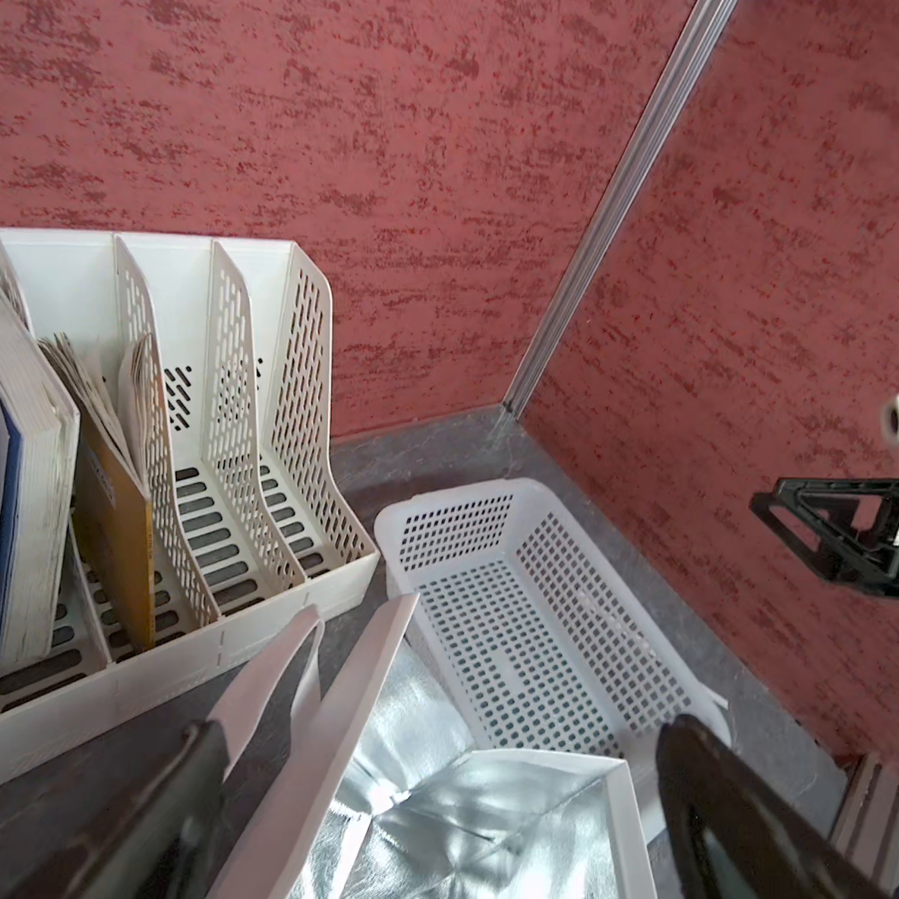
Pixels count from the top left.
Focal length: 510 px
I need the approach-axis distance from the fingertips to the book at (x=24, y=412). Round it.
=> 0.22 metres
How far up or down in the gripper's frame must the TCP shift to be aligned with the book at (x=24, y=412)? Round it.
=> Down: 0.03 metres
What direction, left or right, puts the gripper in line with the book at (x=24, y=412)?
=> Left
